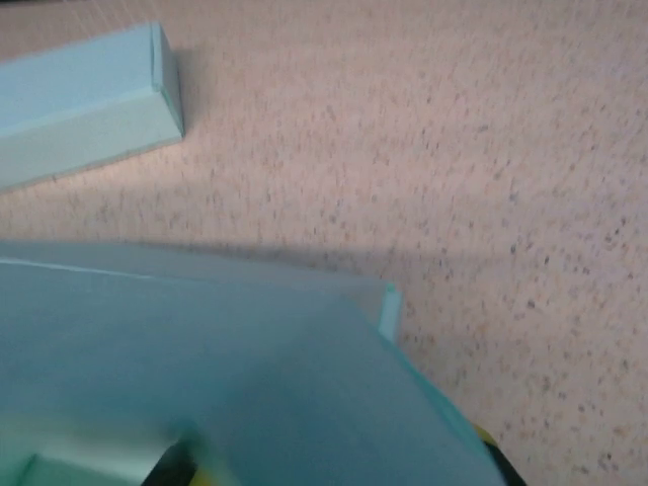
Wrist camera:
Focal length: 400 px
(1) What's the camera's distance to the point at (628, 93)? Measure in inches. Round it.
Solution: 10 in
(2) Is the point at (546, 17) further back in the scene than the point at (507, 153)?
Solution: Yep
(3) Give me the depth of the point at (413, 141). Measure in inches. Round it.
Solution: 10 in
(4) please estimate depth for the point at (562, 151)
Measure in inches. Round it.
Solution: 9 in
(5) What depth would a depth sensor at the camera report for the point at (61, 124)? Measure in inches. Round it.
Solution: 10 in
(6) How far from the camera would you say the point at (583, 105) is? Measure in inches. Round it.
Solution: 10 in
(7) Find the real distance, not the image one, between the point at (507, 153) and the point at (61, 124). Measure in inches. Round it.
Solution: 11 in
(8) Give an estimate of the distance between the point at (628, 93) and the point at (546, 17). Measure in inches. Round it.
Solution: 4 in
